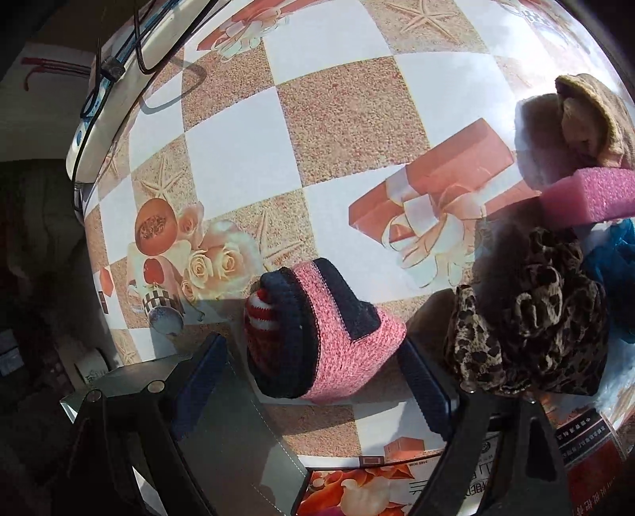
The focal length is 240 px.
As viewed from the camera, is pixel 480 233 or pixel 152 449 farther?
pixel 480 233

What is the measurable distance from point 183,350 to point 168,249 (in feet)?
0.256

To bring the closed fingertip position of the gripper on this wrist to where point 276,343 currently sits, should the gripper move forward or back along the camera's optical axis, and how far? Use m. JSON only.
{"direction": "back", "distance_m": 0.038}

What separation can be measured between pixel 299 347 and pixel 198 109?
0.150 m

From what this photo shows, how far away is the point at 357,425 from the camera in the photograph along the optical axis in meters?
0.136

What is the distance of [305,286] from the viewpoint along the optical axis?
0.326ft

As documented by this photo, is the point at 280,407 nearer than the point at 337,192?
No

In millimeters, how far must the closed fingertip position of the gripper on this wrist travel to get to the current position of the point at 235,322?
47

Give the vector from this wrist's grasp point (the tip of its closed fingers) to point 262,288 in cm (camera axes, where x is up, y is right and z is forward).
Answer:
(2.7, -2.2, -2.3)

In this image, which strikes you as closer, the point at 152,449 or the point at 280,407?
the point at 152,449

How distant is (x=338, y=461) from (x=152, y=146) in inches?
11.03

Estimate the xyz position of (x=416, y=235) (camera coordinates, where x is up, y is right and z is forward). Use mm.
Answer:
(16, 49, 104)

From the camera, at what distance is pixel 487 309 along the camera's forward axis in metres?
0.101

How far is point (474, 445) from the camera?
0.041 m

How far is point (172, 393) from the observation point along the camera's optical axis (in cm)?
6.6

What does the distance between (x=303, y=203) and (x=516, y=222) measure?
11.0 cm

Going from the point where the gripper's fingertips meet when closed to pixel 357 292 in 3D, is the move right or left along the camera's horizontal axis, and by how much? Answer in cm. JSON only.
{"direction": "right", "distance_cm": 2.3}

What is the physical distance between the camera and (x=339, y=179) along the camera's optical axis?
108 mm

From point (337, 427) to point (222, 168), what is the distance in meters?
0.178

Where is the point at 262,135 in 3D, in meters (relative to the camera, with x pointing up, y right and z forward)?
(0.071, -0.025, 0.112)

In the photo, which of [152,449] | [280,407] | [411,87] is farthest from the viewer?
[280,407]

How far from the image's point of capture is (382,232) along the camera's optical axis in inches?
4.27

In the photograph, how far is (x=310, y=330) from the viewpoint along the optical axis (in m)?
0.088

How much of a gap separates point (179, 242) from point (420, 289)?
145 millimetres

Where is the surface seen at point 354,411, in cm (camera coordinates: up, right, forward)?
(-8.9, 2.7, 13.4)

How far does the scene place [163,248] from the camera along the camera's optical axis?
14.7 cm

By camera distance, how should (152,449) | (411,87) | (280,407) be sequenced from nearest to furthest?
(152,449), (411,87), (280,407)
